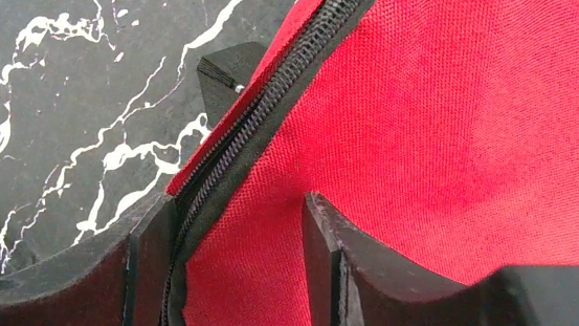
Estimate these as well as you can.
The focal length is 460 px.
Right or left — which way should the gripper go to back away from the bag near (472,93)?
A) left
B) right

A)

Would the fingertips end up beyond the bag near (472,93) if the gripper moved forward exactly 2cm?
A) Yes
B) No

B)

